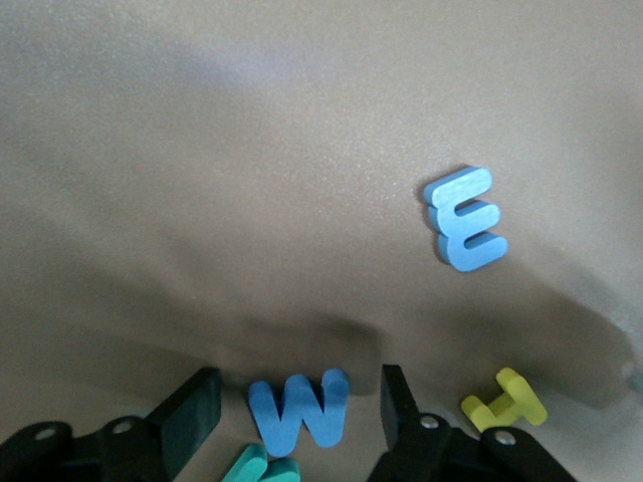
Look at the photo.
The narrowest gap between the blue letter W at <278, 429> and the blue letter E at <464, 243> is 5.9 cm.
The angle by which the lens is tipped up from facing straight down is 18°.
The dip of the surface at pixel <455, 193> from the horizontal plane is 0°.
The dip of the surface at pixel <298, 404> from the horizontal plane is 1°.
